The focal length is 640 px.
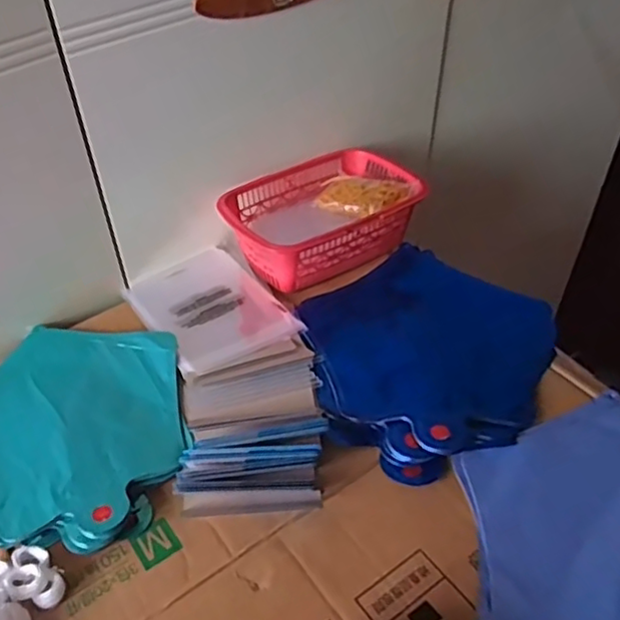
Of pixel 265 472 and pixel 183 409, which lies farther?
pixel 183 409

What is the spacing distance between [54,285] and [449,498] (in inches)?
18.27

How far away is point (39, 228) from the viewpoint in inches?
26.51

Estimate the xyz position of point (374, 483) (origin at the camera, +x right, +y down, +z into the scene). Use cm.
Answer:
(5.1, 14.3, 53.3)

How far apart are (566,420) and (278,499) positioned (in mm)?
264

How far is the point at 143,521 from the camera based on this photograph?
0.509m

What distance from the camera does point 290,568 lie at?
1.586 feet

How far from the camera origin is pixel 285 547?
49.6 centimetres

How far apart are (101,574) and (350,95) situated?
2.105ft

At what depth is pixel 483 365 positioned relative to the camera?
0.610 m

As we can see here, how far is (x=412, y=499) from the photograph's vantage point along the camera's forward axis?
0.523 meters

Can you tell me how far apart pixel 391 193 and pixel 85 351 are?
14.91 inches

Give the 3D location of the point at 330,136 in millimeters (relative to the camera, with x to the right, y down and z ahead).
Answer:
(23, -232, 873)

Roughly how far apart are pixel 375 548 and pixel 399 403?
130 millimetres

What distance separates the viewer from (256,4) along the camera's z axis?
624mm

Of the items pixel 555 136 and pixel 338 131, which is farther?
pixel 555 136

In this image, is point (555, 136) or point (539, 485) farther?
point (555, 136)

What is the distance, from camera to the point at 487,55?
1234 mm

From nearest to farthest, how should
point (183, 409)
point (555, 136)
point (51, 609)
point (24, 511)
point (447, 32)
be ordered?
1. point (51, 609)
2. point (24, 511)
3. point (183, 409)
4. point (447, 32)
5. point (555, 136)

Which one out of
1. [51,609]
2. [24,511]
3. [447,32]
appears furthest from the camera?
[447,32]

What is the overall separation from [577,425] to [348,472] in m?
0.206

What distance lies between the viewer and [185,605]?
1.505ft

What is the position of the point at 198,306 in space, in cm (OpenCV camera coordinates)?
(-12.3, -0.3, 68.4)
